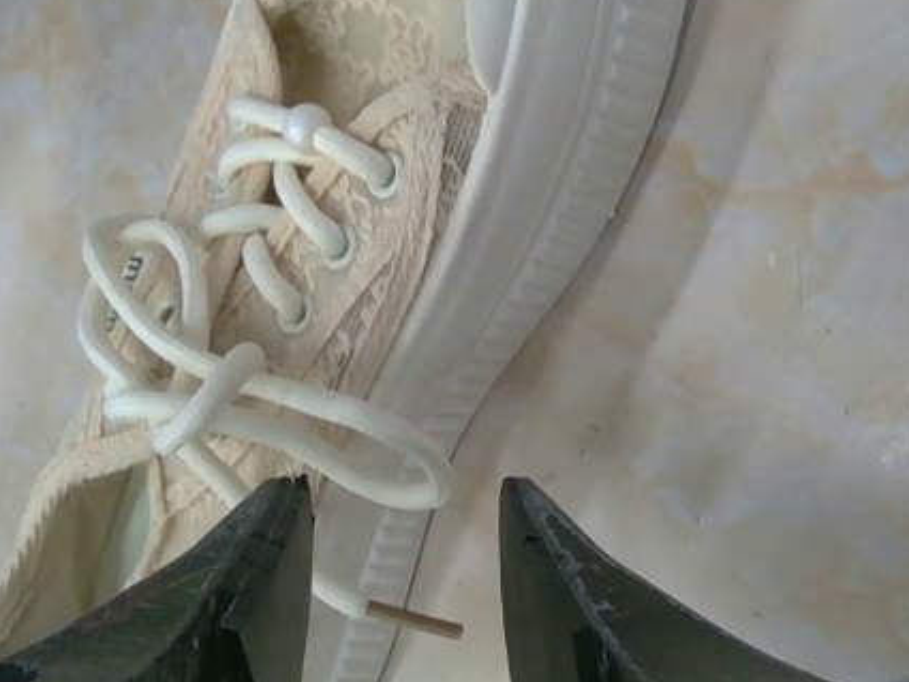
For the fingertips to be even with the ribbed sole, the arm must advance 3 inches.
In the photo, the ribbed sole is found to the right of the gripper.
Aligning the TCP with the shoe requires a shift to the left.
